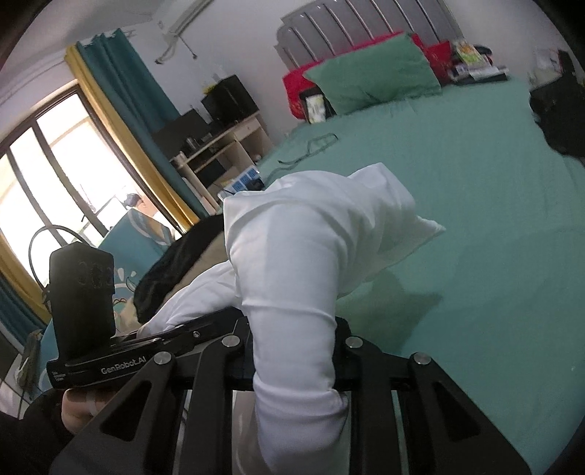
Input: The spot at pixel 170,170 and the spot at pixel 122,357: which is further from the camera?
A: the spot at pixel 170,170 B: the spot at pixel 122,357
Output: A
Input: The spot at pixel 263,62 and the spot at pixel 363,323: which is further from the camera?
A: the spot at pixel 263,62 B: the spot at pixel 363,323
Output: A
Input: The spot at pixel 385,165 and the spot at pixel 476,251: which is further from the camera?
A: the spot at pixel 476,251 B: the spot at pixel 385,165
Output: B
